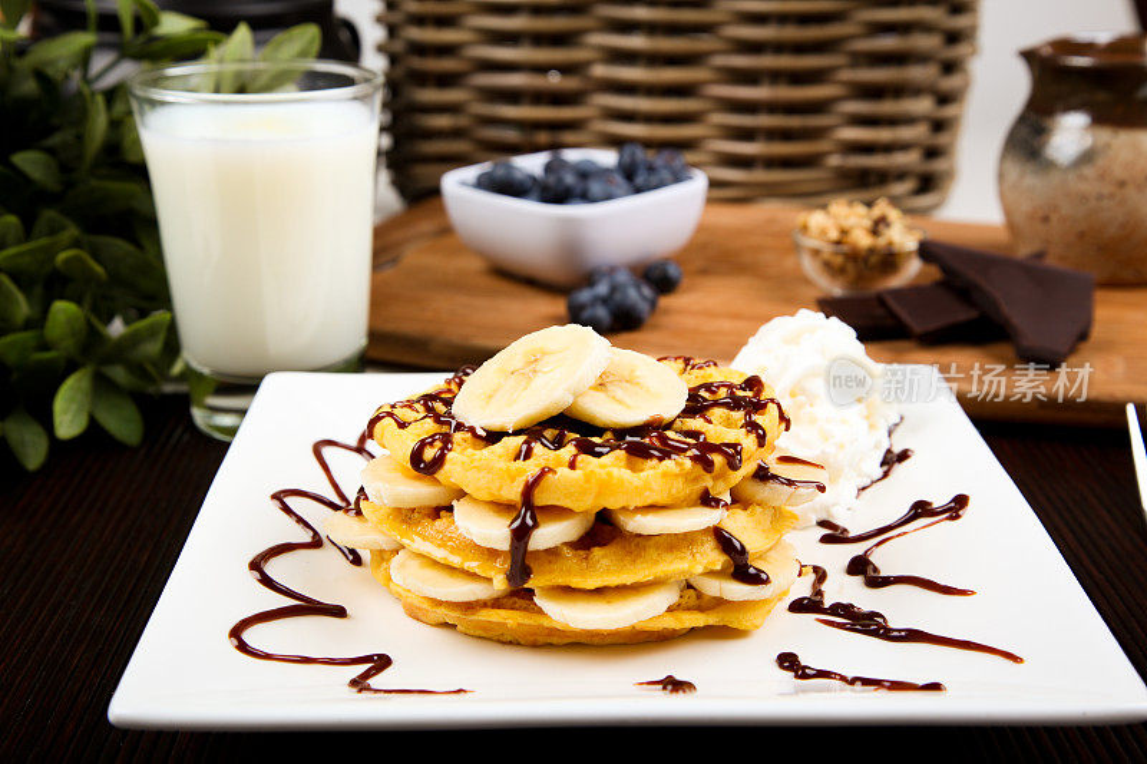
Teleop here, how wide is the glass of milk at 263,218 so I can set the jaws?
7.0 cm
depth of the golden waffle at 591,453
44.5 cm
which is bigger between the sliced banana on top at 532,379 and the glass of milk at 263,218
The glass of milk
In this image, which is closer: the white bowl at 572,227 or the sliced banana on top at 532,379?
The sliced banana on top
